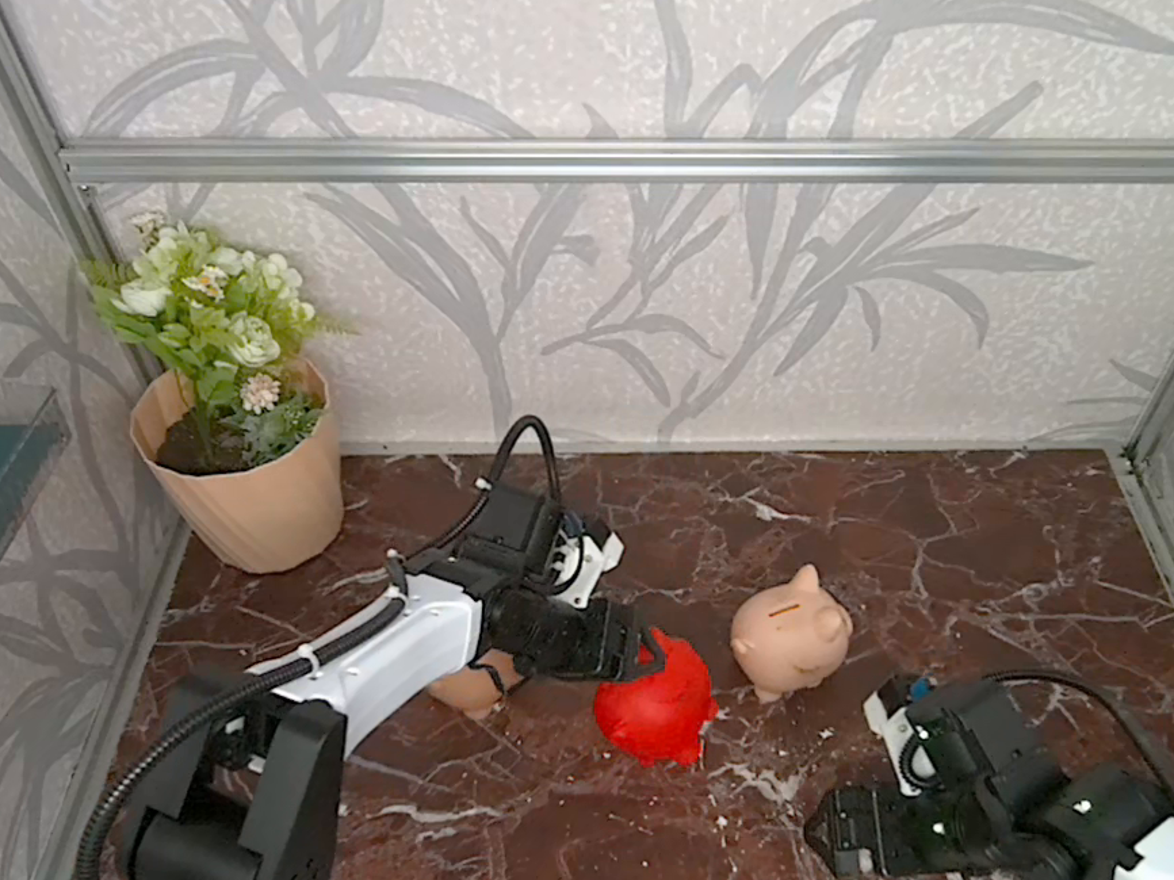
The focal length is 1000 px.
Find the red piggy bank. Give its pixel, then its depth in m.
(658, 714), 0.903 m
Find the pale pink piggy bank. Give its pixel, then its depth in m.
(786, 638), 0.958 m
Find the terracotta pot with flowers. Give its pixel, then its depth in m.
(243, 429), 1.009 m
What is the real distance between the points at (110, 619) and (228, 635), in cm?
15.0
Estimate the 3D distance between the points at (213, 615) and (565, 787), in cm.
44.0
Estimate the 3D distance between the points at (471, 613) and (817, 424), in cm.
70.5
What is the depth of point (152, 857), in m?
0.504
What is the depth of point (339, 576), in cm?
111.4
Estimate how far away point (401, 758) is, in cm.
97.6
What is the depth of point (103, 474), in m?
1.084
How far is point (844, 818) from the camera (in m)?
0.739
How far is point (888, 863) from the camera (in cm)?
71.8
